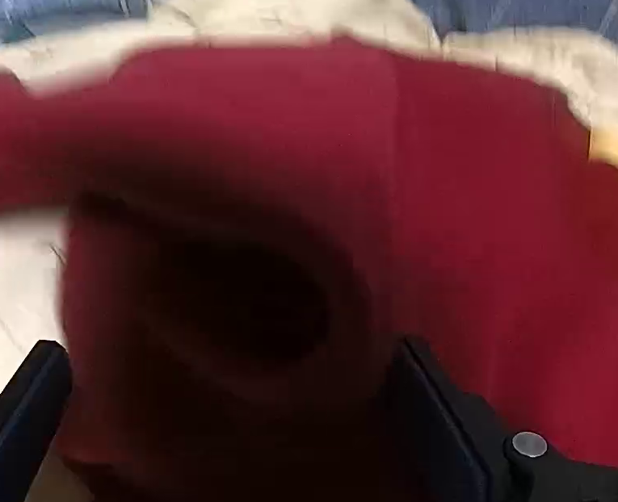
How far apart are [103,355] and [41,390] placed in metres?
0.032

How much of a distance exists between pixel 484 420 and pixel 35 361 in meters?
0.094

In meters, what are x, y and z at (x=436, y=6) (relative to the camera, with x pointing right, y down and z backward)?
(0.081, -0.143, -0.269)

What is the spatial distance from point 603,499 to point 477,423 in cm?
3.0

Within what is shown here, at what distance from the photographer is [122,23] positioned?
21.2cm

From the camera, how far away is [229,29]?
0.220 meters

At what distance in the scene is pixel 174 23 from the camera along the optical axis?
21.5 cm

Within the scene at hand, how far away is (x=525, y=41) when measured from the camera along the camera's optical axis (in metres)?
0.270

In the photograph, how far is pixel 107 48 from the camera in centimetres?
20.1

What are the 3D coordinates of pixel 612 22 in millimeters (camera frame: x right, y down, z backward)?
(209, -143, -263)

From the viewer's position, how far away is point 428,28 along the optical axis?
268 mm

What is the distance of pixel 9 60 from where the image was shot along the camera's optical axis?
201mm

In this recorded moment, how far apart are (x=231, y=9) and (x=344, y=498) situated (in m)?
0.226

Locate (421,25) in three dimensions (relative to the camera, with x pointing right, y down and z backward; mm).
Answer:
(69, -128, -265)

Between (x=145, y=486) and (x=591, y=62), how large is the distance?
323mm

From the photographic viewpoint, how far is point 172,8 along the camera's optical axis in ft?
0.729

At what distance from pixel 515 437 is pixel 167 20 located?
0.223 m

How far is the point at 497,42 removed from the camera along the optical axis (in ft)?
0.895

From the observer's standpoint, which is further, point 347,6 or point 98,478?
point 347,6
